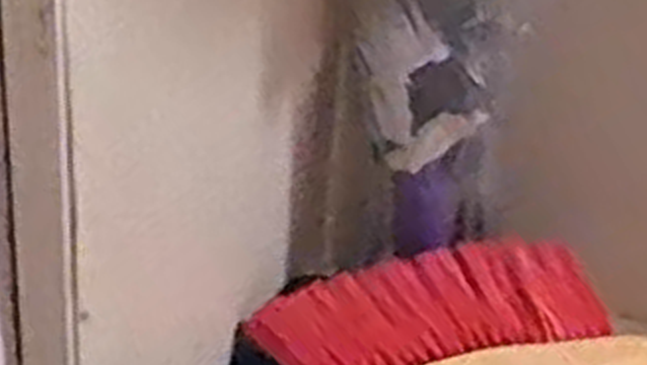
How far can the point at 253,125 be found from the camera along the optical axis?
0.645 meters

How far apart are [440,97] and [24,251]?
359mm

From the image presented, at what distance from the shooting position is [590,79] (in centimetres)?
75.8

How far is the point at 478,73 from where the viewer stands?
723 mm

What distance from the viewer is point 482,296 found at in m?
0.737

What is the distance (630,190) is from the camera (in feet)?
2.585

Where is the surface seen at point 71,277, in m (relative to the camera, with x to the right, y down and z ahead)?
(-0.094, 0.036, 0.452)

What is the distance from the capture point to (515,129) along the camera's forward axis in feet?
2.627

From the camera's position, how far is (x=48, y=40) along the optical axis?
413 millimetres

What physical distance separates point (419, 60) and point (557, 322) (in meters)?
0.176

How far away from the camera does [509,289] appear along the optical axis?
0.744 metres

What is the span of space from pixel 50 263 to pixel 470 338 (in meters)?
0.333

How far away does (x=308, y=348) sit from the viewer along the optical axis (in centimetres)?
67.5

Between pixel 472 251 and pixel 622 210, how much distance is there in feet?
0.373

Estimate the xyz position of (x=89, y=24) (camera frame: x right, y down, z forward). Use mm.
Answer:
(-85, -57, 437)

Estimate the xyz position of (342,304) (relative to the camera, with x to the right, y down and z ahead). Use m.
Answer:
(0.010, 0.069, 0.697)
